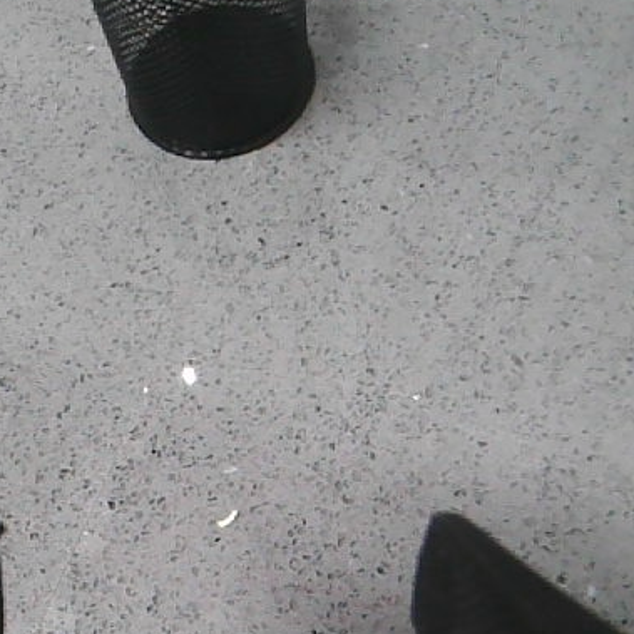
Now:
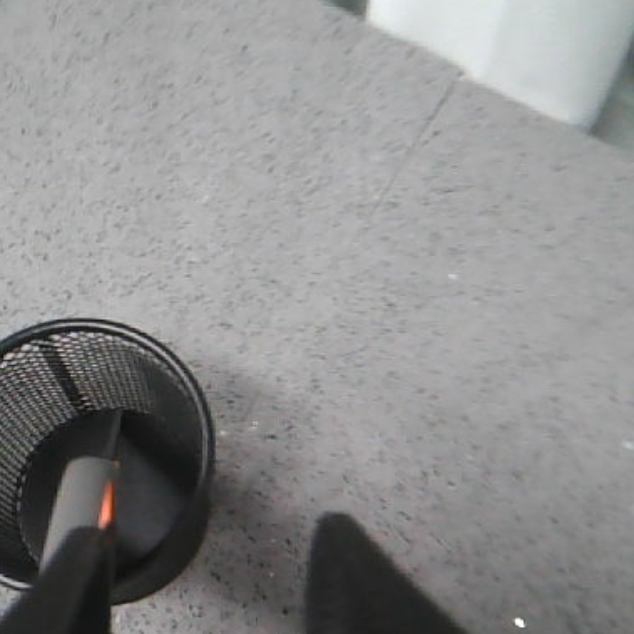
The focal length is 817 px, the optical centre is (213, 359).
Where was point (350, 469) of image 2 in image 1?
[443, 2]
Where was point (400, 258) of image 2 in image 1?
out of view
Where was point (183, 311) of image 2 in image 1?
out of view
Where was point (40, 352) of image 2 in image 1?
out of view
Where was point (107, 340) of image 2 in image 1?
out of view
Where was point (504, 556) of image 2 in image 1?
[614, 31]
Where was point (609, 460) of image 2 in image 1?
out of view
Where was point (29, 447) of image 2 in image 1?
[134, 41]
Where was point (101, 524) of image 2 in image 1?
on the gripper
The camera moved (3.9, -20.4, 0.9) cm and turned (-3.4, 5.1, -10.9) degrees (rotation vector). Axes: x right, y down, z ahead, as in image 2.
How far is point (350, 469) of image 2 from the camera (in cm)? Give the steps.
Match in image 1: (443, 2)
Lens distortion: small
Corrected for the turn = (443, 2) rotated by (3.4, -5.1, 10.9) degrees = (439, -4)
Disparity in y = -4 - 469 = -473 px
Pixels from centre = -4 - 359 = -363 px
Depth = (focal length * move down - pixels from centre * move ahead) / disparity = (817 * (-20.4) - (-363) * 0.9) / (-473) = (-16666.8 - (-326.7)) / (-473) = -16340.1 / (-473) = 34.5 cm
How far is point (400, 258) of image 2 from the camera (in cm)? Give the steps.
Match in image 1: out of view, so can't triangulate
Depth by eye ~ 38.3 cm
